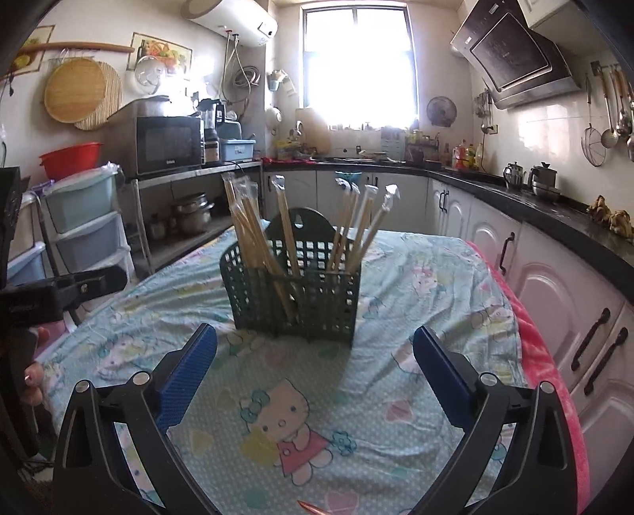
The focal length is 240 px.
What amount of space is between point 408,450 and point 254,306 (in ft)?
0.838

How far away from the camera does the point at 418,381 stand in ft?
0.782

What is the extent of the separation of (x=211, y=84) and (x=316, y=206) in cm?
136.1

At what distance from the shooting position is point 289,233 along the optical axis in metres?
0.324

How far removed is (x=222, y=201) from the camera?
5.606 feet

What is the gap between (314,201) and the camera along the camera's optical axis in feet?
5.945

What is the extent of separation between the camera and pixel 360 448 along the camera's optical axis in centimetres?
17.2

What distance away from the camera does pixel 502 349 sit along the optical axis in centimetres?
25.3

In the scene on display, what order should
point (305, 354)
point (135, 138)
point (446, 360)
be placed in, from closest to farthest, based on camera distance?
1. point (446, 360)
2. point (305, 354)
3. point (135, 138)

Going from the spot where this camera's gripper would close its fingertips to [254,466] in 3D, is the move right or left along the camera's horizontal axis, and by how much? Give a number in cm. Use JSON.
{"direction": "left", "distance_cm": 5.5}

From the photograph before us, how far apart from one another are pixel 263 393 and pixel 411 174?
169.0cm

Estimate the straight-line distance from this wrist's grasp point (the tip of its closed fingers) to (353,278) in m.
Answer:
0.144

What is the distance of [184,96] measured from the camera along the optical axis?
1222 mm

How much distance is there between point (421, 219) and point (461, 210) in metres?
0.744

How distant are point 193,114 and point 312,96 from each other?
1.453 m

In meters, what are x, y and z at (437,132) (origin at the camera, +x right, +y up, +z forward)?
(1.109, 1.157, 1.781)

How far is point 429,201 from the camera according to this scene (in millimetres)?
1529

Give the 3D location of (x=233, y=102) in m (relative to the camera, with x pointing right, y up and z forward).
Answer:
(-0.718, 1.391, 1.716)

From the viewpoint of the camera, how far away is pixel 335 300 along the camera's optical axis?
28.4cm

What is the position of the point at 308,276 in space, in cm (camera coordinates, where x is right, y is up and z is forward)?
(-0.7, -1.8, 27.7)

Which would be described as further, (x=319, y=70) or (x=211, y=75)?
(x=319, y=70)

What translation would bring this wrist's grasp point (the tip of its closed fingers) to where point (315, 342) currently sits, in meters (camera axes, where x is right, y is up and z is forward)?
(-0.001, -0.073, 0.183)

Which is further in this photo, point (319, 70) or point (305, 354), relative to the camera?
point (319, 70)

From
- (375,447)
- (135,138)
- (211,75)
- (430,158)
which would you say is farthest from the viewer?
(430,158)

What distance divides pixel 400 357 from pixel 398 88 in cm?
243.9

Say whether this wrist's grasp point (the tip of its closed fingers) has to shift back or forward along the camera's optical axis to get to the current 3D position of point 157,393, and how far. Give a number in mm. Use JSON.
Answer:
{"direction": "back", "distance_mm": 71}
